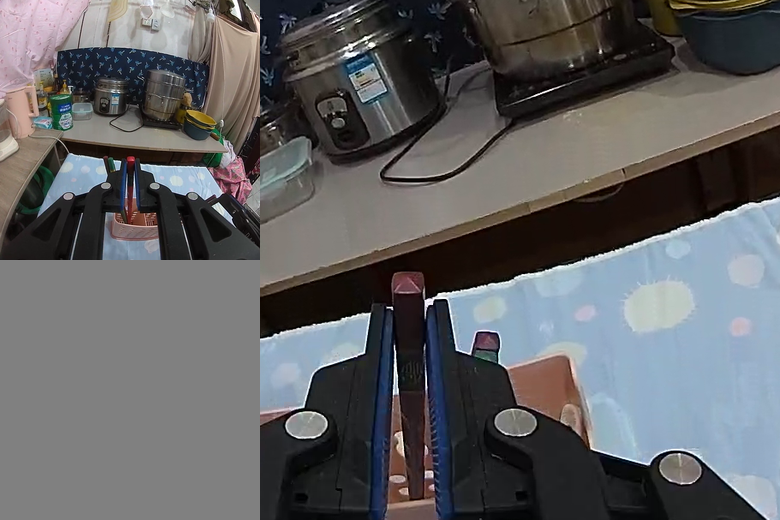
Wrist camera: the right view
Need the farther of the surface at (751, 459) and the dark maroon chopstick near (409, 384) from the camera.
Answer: The surface at (751, 459).
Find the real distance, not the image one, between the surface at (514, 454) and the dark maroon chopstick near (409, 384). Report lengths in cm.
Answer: 4.6 cm.
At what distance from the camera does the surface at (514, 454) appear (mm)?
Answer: 76 mm.
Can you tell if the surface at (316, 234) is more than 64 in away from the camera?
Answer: No.
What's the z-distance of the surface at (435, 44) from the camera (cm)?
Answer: 107.6 cm.
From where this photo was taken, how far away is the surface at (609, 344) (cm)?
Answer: 41.9 cm.
